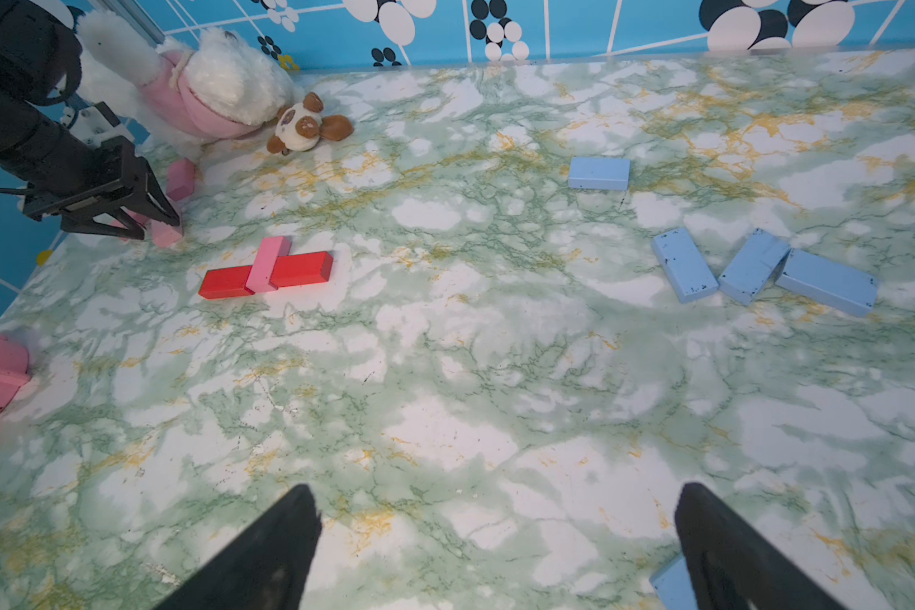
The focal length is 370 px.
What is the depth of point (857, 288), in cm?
28.8
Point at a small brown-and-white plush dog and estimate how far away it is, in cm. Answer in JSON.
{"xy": [300, 127], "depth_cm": 48.6}
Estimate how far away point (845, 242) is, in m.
0.321
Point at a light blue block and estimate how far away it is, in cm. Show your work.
Position in the image: (837, 285)
Endpoints: (821, 302), (836, 262)
Span in pixels = √((836 − 821)² + (302 − 262)²) = 43 px
Real span ≈ 3.3 cm
Distance from the camera = focal length × real span ÷ span in pixels = 370 × 3.3 ÷ 43 = 28.4 cm
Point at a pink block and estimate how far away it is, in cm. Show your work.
Position in the image: (274, 248)
Endpoints: (259, 292), (279, 236)
Span in pixels = √((279 − 259)² + (292 − 236)²) = 59 px
Real span ≈ 6.4 cm
Distance from the camera = focal length × real span ÷ span in pixels = 370 × 6.4 ÷ 59 = 40.1 cm
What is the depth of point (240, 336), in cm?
39.0
